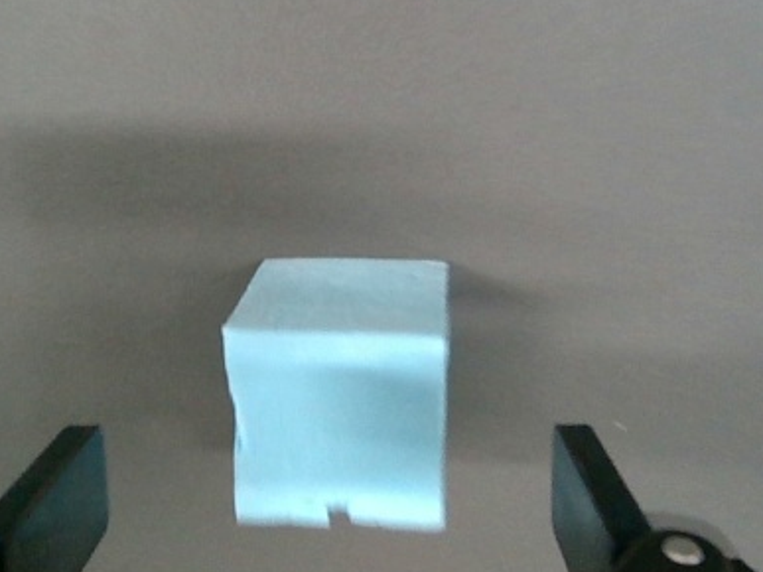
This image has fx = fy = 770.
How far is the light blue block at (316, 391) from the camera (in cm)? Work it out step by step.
Physical size ≈ 5.4 cm
Edges: (232, 390), (445, 395)
Apparent size = √((445 − 232)² + (395 − 390)²) = 213 px
Depth = focal length × physical size ÷ apparent size = 770 × 5.4 ÷ 213 = 19.5 cm
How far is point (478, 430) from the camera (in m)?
0.271
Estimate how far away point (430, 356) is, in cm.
18.8
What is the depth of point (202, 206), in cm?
25.7
